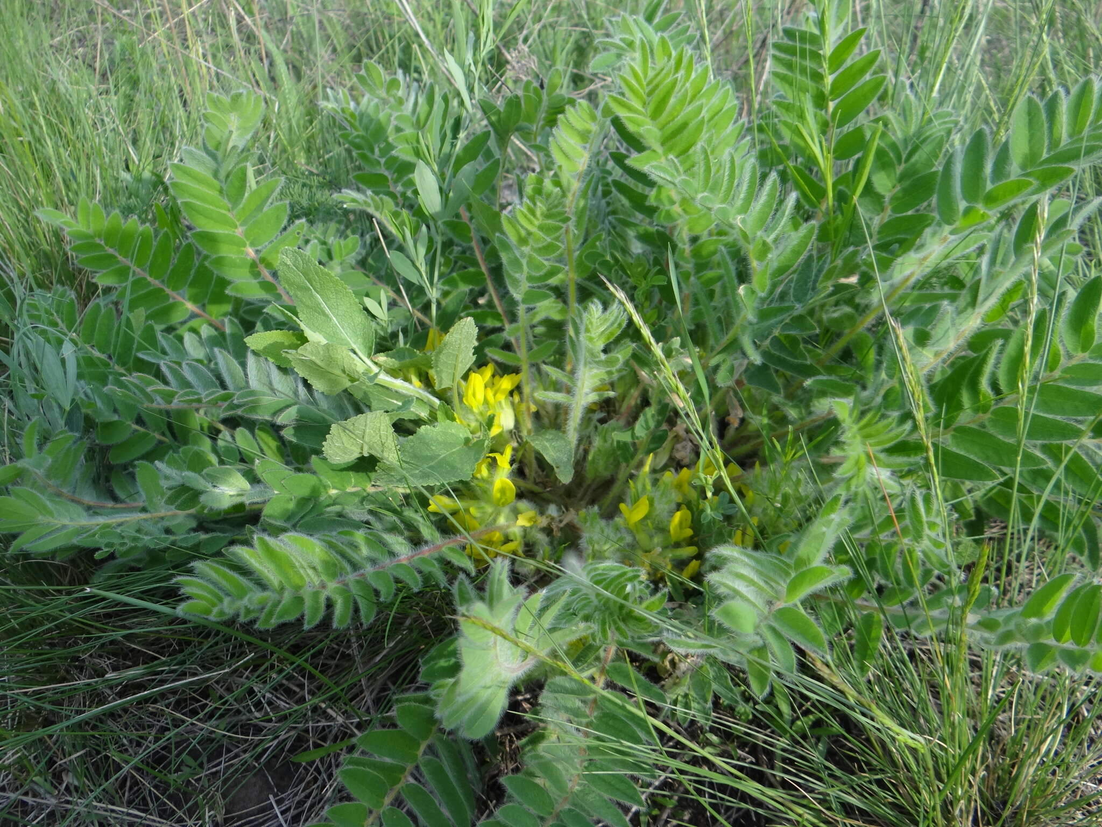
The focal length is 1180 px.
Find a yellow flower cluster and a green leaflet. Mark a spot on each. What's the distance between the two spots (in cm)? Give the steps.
Yellow flower cluster: at (487, 507), depth ≈ 51.9 cm
Green leaflet: at (325, 305), depth ≈ 49.6 cm
Difference in the image plane ≈ 11.0 cm
Depth difference = 51.9 − 49.6 = 2.3 cm
Distance = √(difference in the image plane² + depth difference²) = √(11.0² + 2.3²) = 11.2 cm
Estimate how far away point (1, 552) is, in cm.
53.5
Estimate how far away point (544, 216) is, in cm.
50.2
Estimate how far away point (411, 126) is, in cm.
59.2
